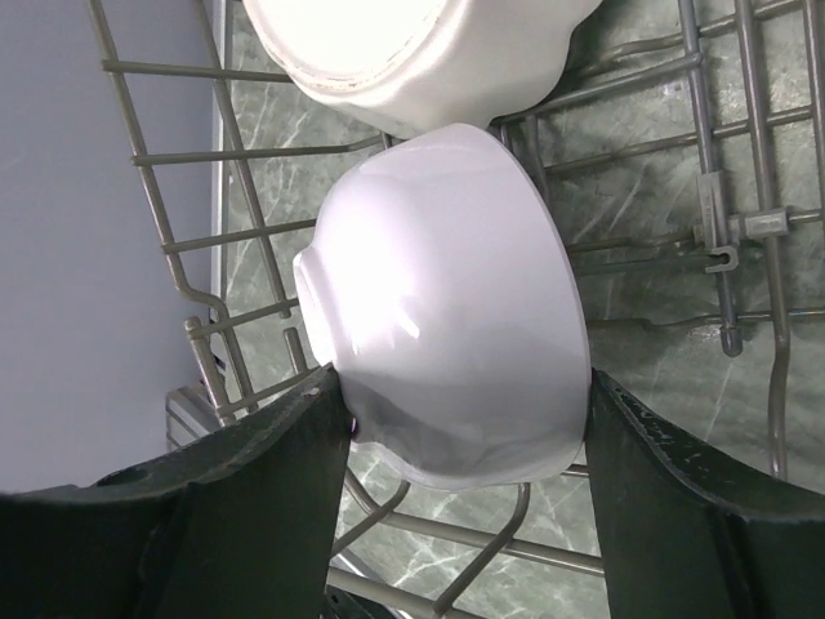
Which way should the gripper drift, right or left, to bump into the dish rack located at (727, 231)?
right
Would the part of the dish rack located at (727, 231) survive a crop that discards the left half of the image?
yes
